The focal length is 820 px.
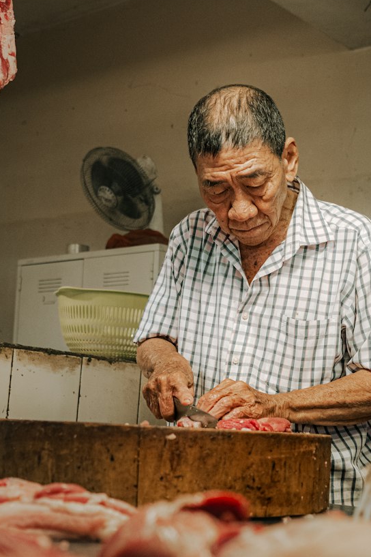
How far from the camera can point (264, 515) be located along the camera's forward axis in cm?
147

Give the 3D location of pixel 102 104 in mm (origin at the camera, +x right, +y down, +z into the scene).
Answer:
(-631, -1332, 6332)

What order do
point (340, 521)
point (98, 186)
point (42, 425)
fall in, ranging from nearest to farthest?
point (340, 521), point (42, 425), point (98, 186)

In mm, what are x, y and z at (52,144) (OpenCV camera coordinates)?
(-1056, -1074, 6639)

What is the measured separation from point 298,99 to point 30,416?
289 cm

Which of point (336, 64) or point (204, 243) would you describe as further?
point (336, 64)

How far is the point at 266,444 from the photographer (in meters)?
1.46

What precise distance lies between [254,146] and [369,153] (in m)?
2.58

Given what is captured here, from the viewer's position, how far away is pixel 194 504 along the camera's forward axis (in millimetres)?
927

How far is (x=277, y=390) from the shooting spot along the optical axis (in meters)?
2.57

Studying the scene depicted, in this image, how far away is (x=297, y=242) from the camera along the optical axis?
8.60 feet

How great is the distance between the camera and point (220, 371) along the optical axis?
267 centimetres

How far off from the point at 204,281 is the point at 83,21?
14.4 ft

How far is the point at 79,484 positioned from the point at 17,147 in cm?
583

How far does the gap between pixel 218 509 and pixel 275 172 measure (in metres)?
1.70

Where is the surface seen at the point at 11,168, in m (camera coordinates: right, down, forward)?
(-1.43, -0.92, 6.91)

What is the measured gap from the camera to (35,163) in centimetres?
672

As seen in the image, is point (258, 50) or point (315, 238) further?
point (258, 50)

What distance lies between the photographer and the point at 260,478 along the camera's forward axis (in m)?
1.46

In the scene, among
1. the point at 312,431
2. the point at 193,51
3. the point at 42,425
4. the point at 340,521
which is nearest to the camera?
the point at 340,521

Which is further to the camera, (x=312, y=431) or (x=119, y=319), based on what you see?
(x=119, y=319)

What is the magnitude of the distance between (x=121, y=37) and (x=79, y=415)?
11.9 feet

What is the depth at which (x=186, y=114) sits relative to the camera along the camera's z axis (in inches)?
228
